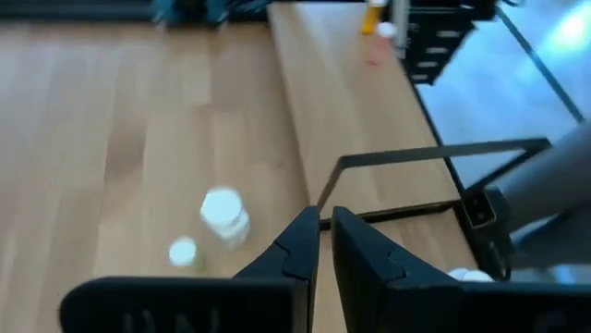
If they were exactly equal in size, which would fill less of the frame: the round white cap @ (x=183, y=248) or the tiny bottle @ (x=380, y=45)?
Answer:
the tiny bottle
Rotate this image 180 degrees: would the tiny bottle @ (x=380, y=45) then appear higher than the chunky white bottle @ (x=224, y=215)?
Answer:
no
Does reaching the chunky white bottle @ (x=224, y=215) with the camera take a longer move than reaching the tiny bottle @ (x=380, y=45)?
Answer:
no
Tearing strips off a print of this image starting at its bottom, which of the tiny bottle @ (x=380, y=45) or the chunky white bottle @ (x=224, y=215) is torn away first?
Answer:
the chunky white bottle
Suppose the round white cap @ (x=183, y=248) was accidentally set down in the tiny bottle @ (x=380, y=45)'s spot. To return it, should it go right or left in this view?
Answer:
left
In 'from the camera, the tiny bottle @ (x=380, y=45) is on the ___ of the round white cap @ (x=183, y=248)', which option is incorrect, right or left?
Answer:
left
